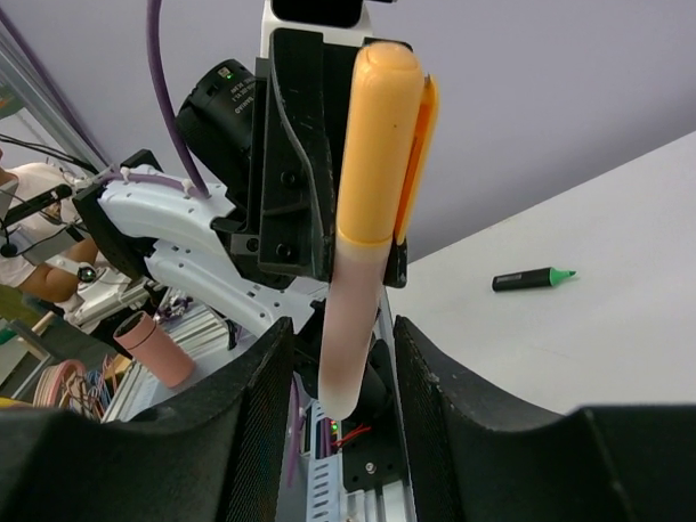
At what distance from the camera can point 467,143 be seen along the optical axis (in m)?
0.680

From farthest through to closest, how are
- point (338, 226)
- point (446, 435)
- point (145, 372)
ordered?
point (145, 372)
point (338, 226)
point (446, 435)

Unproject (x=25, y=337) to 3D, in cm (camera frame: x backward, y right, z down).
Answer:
(-214.4, -156.7, 37.4)

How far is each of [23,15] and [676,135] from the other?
37.15 inches

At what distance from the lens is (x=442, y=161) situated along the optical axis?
694 millimetres

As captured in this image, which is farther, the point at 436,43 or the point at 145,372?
the point at 145,372

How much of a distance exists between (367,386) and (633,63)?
58.6cm

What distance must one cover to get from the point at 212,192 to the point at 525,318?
0.371 metres

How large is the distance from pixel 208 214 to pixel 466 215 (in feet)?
1.624

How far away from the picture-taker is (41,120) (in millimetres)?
631

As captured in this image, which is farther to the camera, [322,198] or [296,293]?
[296,293]

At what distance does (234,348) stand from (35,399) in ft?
3.144

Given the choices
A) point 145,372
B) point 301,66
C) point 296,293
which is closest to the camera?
point 301,66

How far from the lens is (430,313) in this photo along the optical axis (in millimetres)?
603

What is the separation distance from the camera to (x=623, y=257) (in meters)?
0.513

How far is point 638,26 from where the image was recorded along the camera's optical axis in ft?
1.985

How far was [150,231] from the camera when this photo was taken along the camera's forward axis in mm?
421

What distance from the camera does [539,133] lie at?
67.6 centimetres

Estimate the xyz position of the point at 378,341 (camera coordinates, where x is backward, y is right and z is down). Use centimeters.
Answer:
(-60.1, 4.1, 10.9)

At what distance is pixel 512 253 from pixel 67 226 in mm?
700

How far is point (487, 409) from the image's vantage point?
7.5 cm

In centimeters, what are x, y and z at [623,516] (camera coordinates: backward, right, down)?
(-3.2, 2.0, 1.9)

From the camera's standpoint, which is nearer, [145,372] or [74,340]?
[145,372]
